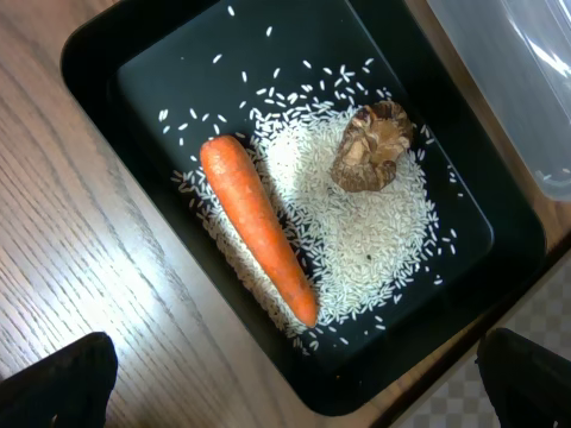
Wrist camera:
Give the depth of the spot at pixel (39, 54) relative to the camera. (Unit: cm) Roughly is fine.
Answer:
25 cm
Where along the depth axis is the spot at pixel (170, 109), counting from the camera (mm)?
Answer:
252 mm
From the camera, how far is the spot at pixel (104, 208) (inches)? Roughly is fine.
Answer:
10 in
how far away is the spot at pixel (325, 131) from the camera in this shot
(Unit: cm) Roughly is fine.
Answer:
26 cm
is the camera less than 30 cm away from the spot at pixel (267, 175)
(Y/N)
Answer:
Y
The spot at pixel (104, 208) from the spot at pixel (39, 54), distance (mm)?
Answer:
104 mm
